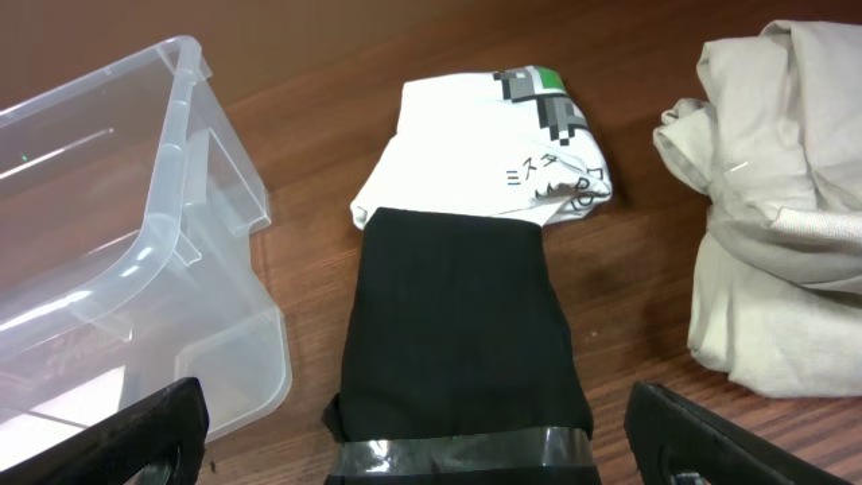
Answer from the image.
### I need to center on the black garment at column 459, row 365. Shift left or right?
right

### Along the approach direction, how far is the black garment at column 459, row 365 past the fingertips (millimeters)? Just the number.
63

